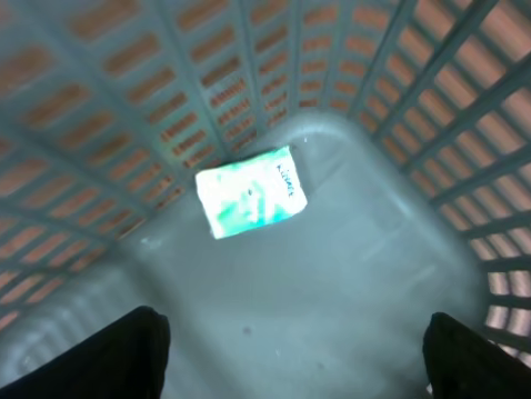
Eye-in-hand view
I'd like to know the width of the teal packet. A rough figure will do. Reply in plain English.
Something like 5 centimeters.
How much length does the teal packet have? A rough figure will do. Reply in plain English.
7 centimeters, roughly.
